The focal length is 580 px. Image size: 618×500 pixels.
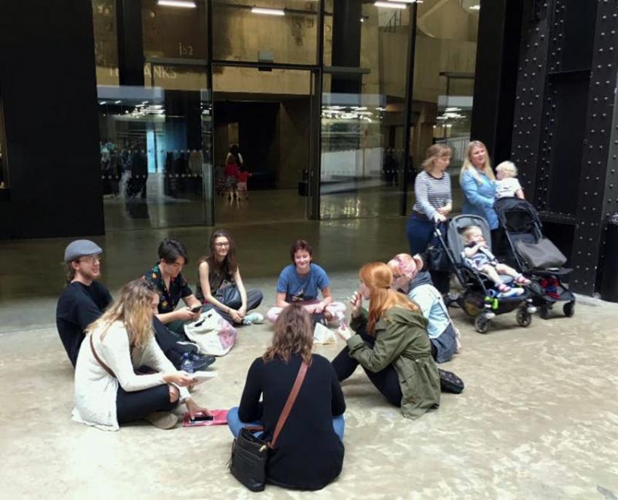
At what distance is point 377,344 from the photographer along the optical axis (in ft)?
12.3

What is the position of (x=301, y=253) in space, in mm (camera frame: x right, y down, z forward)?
(-70, 33, 5273)

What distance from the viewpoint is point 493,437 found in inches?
141

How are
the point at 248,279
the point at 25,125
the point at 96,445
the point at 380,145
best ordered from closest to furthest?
the point at 96,445 → the point at 248,279 → the point at 25,125 → the point at 380,145

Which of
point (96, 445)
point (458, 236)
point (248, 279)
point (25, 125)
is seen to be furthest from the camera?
point (25, 125)

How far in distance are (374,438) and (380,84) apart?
12.3 m

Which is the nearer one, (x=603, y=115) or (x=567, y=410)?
(x=567, y=410)

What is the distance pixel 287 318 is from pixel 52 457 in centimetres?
161

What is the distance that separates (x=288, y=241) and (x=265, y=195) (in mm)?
9304

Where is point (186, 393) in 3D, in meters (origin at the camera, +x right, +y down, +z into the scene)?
(-0.77, 0.90, 3.62)

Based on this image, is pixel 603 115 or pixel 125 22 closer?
pixel 603 115

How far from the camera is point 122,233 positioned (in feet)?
36.3

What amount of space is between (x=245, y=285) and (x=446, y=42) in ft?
36.0

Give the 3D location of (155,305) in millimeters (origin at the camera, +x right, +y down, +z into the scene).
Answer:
(-1090, 393, 4094)

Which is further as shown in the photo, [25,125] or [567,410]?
[25,125]

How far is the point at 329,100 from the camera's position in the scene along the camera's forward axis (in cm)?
1367

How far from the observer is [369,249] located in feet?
32.0

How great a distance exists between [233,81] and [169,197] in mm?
4616

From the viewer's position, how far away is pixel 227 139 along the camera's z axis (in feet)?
86.2

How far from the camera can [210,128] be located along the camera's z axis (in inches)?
480

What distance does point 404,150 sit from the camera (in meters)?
14.8

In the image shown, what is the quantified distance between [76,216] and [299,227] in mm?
4408

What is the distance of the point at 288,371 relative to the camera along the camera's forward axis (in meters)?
2.87
